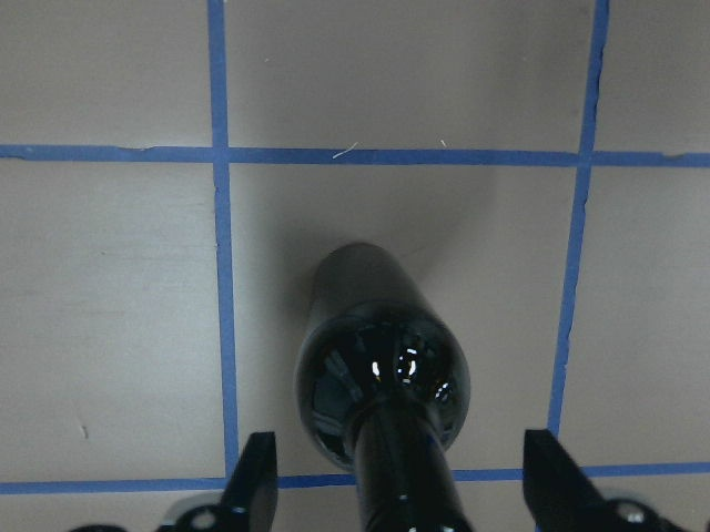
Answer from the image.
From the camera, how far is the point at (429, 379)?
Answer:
about 18.8 centimeters
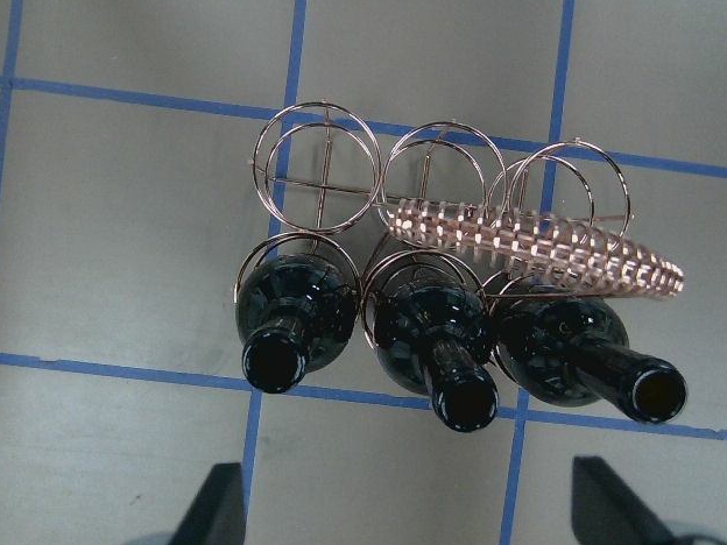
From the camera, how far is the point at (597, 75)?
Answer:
about 47.6 centimeters
